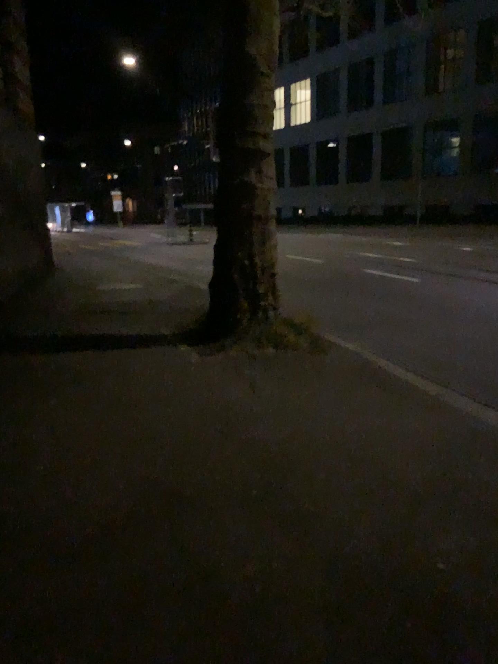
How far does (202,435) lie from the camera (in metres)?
3.84

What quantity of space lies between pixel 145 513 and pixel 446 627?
1490 millimetres

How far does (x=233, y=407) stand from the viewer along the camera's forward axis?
440cm

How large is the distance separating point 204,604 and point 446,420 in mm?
2693

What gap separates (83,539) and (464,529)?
184 cm

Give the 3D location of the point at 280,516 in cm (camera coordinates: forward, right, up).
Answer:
(284, 16, -98)

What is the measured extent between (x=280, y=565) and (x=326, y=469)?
1.02m

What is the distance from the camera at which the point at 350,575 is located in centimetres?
236

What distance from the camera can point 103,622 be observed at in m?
2.07

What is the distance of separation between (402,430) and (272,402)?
1.06 metres

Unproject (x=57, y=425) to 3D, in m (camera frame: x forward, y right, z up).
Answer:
(3.99, -1.37, -0.72)

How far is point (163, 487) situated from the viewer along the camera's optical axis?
10.2 feet

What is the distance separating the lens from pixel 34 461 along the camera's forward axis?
3416mm

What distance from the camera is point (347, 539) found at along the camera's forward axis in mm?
2635

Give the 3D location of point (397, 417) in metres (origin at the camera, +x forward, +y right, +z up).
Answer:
(4.26, 1.14, -0.71)

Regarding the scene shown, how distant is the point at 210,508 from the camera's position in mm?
2904

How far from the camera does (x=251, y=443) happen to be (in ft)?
12.2
